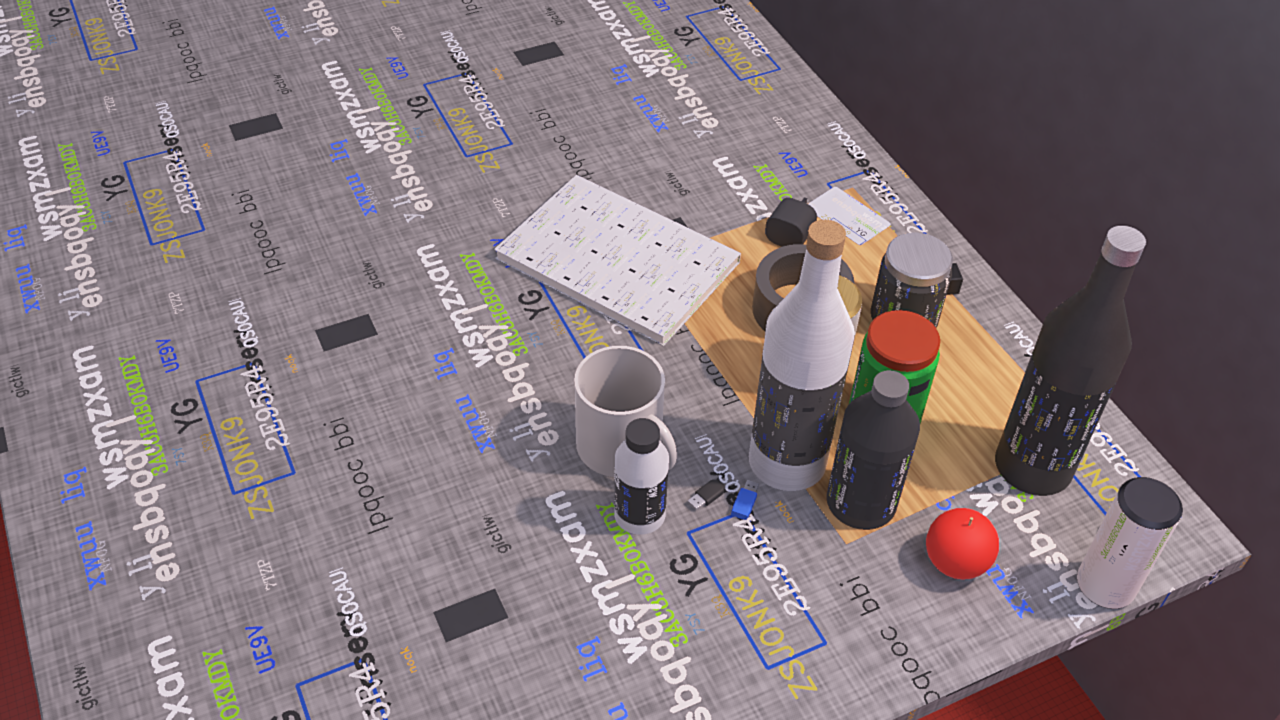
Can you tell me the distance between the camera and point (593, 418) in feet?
3.962

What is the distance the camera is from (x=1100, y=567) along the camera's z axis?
45.14 inches

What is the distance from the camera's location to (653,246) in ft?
4.764

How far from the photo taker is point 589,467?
1270mm

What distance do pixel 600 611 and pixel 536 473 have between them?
16.3 cm

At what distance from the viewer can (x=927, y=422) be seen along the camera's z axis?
51.78 inches

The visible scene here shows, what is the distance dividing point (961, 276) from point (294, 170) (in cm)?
77.2

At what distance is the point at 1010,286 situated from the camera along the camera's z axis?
6.554 ft

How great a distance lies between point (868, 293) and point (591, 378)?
352 millimetres

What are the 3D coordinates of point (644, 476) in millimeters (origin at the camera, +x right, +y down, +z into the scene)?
(4, 102, 1155)

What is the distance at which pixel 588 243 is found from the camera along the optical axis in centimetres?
145.3

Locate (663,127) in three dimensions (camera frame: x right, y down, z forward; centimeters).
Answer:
(2.9, -28.4, 161.2)

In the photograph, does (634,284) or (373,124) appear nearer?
(634,284)

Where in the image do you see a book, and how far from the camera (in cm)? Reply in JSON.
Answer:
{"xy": [619, 258], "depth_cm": 143.8}

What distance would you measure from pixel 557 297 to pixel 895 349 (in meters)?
0.386

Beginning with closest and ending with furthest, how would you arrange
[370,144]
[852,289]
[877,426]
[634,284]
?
[877,426], [852,289], [634,284], [370,144]

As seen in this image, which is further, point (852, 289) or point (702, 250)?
point (702, 250)

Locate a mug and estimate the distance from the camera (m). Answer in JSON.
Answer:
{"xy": [616, 391], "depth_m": 1.292}

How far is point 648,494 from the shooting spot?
1.174m
